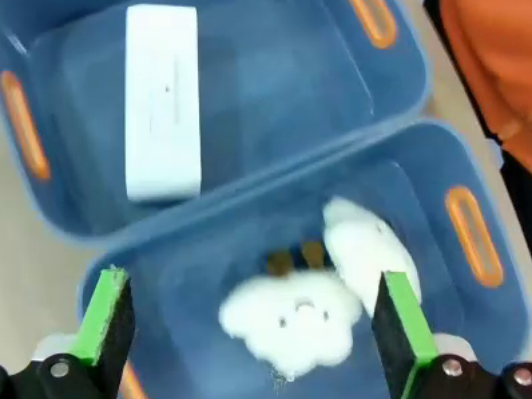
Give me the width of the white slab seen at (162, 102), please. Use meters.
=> About 0.047 m.
